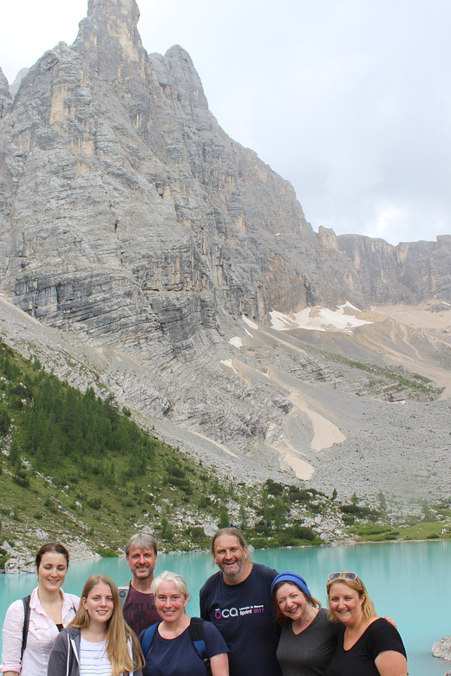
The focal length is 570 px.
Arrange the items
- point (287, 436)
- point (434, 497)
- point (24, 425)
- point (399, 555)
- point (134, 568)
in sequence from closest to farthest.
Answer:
1. point (134, 568)
2. point (399, 555)
3. point (24, 425)
4. point (434, 497)
5. point (287, 436)

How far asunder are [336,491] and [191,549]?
26.5 meters

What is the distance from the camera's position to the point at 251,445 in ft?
244

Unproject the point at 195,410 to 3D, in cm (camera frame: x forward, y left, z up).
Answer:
(7672, 403, -987)

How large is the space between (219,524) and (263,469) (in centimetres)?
1922

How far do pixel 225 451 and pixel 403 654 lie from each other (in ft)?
221

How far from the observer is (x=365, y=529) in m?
55.7

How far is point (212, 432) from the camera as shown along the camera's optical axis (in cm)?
7463

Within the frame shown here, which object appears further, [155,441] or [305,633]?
[155,441]

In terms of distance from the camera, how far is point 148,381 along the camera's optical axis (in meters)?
78.1

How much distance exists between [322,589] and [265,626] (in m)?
24.1

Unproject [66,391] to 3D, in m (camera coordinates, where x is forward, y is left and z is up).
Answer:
(63.66, 17.79, -6.07)

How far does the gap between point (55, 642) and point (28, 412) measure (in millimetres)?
53478

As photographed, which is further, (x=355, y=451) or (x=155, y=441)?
(x=355, y=451)

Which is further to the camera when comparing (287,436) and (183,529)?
(287,436)

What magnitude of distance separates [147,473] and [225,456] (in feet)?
50.9

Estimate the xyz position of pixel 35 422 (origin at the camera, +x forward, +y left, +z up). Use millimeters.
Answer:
(53350, 17899, -8037)

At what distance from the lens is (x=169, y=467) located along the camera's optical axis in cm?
5638

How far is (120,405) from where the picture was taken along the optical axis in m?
68.8

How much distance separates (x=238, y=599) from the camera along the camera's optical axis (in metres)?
5.29

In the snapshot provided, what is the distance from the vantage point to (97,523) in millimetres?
43428

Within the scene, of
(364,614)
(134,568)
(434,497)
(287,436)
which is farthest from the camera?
(287,436)

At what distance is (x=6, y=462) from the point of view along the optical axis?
47.1 m
